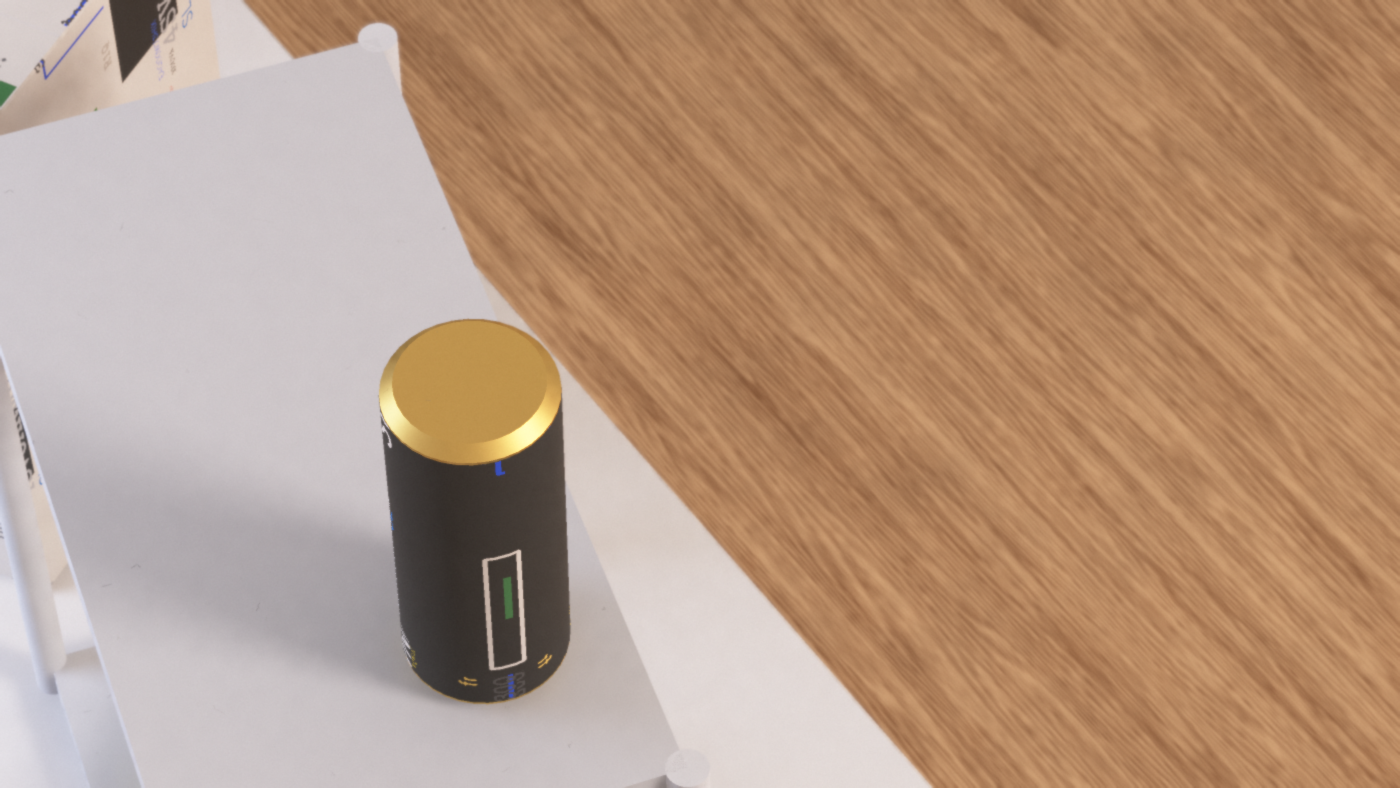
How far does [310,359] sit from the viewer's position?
4.398 ft

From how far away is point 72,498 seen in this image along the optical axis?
130.5cm

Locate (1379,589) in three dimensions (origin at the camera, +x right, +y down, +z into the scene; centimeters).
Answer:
(41.2, 11.9, 244.4)

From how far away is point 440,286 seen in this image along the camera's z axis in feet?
4.462

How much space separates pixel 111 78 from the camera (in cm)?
156.2

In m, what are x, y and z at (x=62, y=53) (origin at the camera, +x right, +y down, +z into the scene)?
(-0.240, -0.128, 1.515)

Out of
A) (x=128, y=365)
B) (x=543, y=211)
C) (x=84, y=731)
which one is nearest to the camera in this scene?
(x=128, y=365)

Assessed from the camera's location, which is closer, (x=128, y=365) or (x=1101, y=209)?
(x=128, y=365)

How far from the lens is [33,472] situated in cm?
162.9

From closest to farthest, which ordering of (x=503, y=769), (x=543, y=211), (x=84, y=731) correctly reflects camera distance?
(x=503, y=769)
(x=84, y=731)
(x=543, y=211)

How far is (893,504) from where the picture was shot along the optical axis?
248.1 cm

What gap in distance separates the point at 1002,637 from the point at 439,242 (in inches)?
43.40

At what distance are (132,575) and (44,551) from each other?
39.1 centimetres

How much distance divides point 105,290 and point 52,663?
32.0 centimetres

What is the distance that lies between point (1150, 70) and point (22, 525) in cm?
130.1

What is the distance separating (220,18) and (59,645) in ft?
1.234

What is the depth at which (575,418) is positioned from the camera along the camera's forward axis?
174.2 cm

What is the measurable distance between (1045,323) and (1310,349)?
16.8cm

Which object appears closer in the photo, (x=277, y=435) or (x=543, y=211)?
(x=277, y=435)

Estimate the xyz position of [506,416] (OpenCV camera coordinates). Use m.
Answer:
(-0.056, 0.006, 1.158)

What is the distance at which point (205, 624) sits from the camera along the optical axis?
1.276m

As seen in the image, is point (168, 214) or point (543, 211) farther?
point (543, 211)

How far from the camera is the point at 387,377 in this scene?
3.835ft
